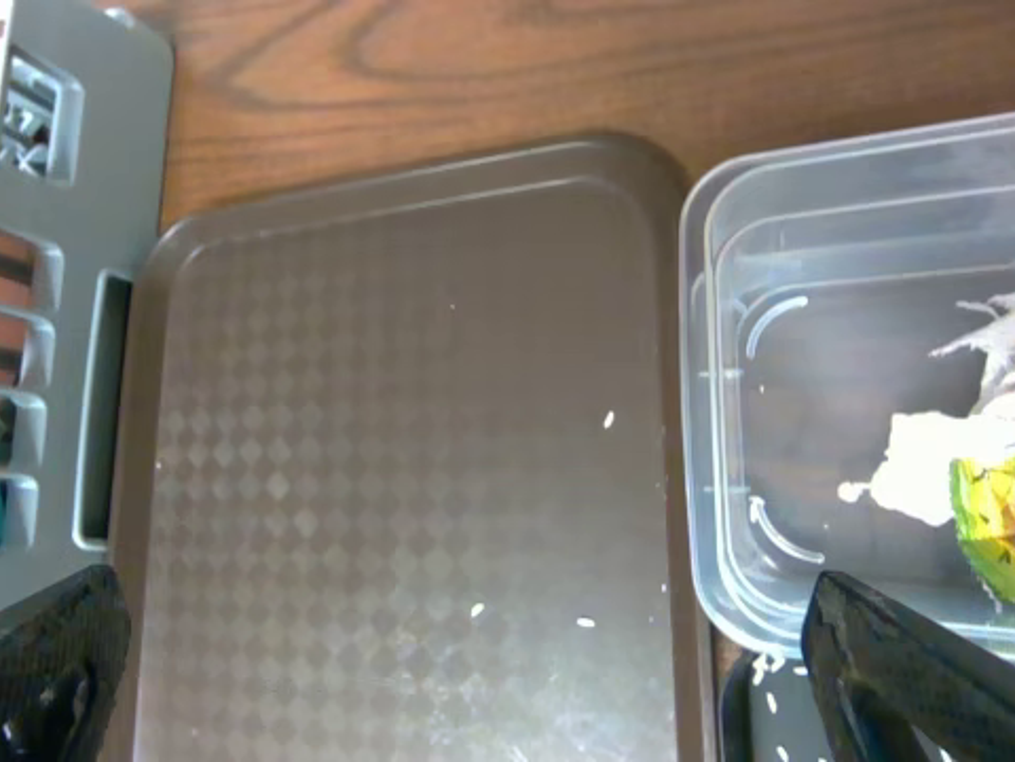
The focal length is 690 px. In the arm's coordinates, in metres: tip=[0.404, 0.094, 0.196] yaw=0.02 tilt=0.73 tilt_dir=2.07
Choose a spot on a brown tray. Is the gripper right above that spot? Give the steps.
Brown tray: pixel (400, 528)
Where the gripper would land: (645, 559)
Gap right in the image: about -0.110 m
Gap up in the image: about 0.011 m
Image right, in the arm's axes = (cos(yaw), sin(yaw)) = (cos(0.02), sin(0.02)) = (1.000, 0.020)
Image up, in the arm's axes = (-sin(yaw), cos(yaw)) = (-0.020, 1.000)
Move = gap right * image right + gap up * image up = -0.110 * (1.000, 0.020) + 0.011 * (-0.020, 1.000) = (-0.110, 0.009) m
New position = tip + move = (0.404, 0.094) + (-0.110, 0.009) = (0.294, 0.103) m
Distance to move = sqrt((-0.110)^2 + 0.009^2) = 0.110 m
Lined up (within 0.02 m)? 0.110 >= 0.02, so no
